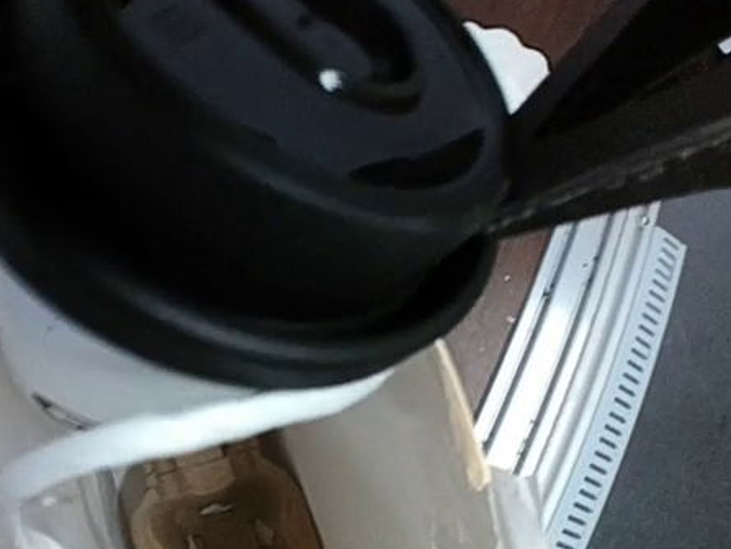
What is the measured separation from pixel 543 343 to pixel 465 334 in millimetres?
64

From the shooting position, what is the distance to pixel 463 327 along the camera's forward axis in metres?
0.395

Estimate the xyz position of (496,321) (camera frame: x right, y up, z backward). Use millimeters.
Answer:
(97, -34, -400)

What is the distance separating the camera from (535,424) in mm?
383

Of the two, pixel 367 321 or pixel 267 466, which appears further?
pixel 267 466

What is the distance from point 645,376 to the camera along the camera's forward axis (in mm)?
406

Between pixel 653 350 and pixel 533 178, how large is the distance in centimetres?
41.2

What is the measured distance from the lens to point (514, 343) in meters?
0.397

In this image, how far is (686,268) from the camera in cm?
43.8

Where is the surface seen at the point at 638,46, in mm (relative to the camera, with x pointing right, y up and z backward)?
(42, 37, -74)

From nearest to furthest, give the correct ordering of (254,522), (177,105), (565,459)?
(177,105)
(254,522)
(565,459)

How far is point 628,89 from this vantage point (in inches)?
3.01

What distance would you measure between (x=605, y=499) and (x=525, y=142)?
1.286ft

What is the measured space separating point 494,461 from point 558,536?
0.266 ft

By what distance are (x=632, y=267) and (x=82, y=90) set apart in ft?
1.513

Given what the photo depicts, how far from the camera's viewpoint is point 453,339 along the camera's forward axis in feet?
1.285

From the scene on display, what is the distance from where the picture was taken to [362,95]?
0.062 meters

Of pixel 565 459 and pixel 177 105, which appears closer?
pixel 177 105

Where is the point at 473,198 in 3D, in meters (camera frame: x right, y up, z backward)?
(0.012, 0.009, -0.062)

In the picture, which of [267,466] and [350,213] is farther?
[267,466]

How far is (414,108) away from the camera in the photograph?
6.6cm

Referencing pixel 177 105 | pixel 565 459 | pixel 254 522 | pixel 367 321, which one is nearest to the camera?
pixel 177 105
